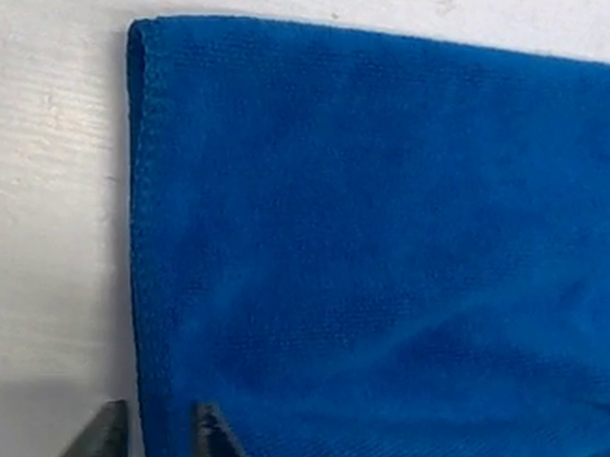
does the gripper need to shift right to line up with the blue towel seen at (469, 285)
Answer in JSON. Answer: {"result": true}
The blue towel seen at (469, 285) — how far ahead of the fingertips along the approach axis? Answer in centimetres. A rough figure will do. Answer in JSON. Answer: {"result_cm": 5}
